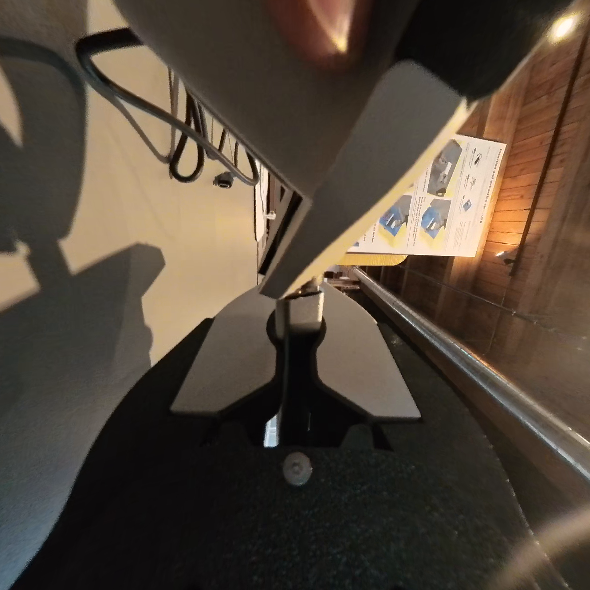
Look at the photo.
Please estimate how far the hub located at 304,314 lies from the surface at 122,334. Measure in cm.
~8.1 cm
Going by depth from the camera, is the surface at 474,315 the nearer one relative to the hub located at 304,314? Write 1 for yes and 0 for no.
0
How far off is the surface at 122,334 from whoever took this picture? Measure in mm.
The surface at 122,334 sits about 105 mm away.
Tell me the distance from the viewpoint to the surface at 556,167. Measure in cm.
247.9 cm or so.
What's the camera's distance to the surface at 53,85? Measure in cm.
About 7.1 cm from the camera.
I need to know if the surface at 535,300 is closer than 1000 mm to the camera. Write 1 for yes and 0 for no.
0
